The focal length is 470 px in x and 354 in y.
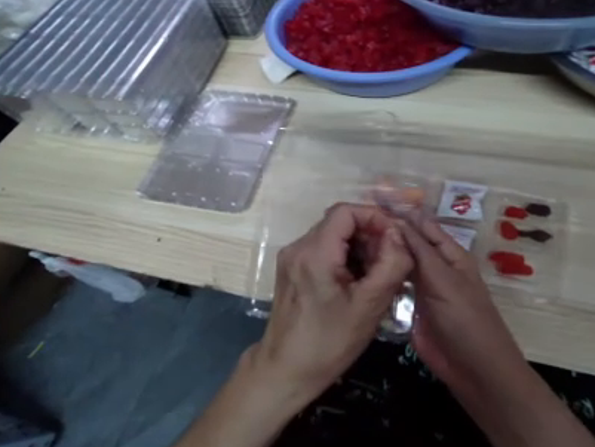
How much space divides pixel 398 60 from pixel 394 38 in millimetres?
35

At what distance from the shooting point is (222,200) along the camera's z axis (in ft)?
1.685

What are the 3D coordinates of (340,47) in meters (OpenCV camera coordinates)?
(0.049, -0.261, 0.483)

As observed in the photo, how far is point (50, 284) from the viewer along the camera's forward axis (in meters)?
1.277

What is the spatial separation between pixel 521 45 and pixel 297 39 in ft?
0.830

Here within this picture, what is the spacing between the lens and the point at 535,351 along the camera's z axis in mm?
411

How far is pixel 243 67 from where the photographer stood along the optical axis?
0.590 meters

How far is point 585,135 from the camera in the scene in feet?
1.564

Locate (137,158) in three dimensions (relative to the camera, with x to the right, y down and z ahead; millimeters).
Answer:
(-187, -101, 552)

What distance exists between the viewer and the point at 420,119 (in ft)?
1.708

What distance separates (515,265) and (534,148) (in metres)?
0.171

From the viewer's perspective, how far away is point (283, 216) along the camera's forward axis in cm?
49.0

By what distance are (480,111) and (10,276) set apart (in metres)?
1.074

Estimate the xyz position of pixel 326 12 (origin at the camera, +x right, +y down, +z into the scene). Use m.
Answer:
(0.032, -0.325, 0.487)

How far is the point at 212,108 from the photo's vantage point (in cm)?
56.3

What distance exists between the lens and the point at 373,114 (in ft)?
1.743
